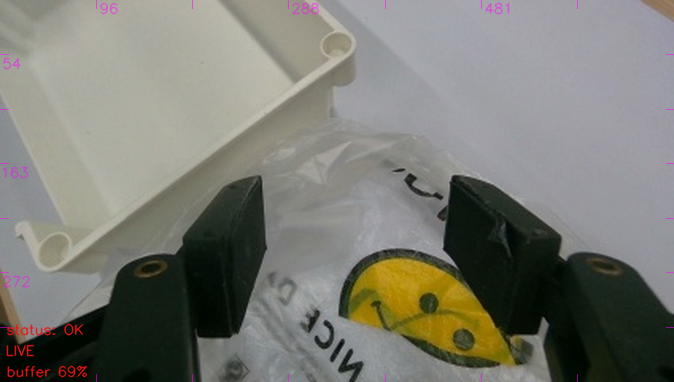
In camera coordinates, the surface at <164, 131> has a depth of 27 cm.
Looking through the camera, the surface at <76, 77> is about 30 cm away.
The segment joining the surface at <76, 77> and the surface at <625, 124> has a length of 43 cm.
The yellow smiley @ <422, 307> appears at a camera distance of 21 cm.
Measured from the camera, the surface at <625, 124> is 23 cm away.
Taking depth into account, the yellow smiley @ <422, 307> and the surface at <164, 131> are 23 cm apart.
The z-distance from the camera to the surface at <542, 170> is 23 cm.
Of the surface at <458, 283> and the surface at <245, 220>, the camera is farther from the surface at <458, 283>.
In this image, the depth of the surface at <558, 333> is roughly 7 cm.
